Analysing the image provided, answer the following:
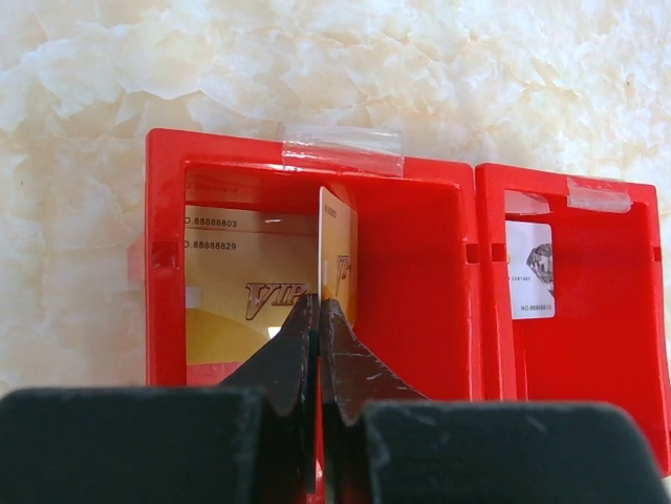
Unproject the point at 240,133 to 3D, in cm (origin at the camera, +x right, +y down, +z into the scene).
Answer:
(-4.6, -5.7, 21.5)

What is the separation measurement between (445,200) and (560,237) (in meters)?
0.13

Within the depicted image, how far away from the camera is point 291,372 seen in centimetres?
8.4

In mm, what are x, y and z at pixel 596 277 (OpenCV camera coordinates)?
(141, 14, 250)

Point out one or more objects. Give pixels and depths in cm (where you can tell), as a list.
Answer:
- gold credit card [338,247]
- pale silver card [529,268]: 25.9 cm
- red tray [468,253]: 17.3 cm

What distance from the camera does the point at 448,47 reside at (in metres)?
0.28

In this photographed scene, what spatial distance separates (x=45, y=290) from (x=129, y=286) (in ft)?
0.10

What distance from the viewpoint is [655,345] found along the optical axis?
22.8cm

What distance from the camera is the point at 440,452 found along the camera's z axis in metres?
0.03

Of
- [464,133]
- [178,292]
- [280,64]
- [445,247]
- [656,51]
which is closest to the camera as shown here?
[178,292]

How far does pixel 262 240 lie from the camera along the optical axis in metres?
0.20

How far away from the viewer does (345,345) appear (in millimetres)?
99

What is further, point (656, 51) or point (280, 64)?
point (656, 51)

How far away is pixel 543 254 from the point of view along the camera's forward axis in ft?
0.87

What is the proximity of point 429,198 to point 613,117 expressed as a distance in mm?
263

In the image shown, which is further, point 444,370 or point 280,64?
point 280,64

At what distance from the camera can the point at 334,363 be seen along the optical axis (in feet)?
0.29

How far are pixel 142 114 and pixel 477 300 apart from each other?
161 millimetres
